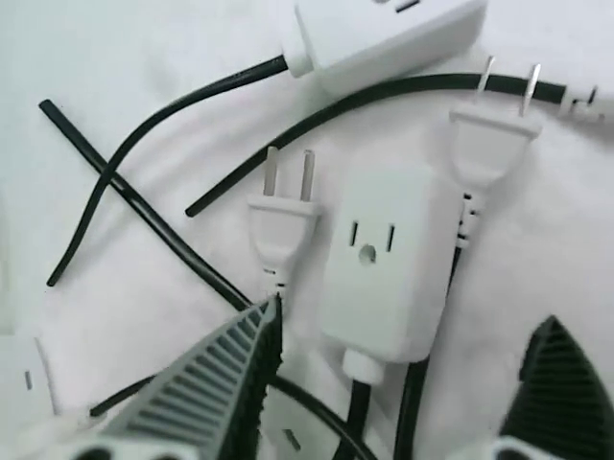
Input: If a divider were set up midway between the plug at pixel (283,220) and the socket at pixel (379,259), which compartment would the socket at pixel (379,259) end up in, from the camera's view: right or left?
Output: right
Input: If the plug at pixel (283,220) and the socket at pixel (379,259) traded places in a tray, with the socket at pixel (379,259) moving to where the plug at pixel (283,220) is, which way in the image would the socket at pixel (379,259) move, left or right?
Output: left
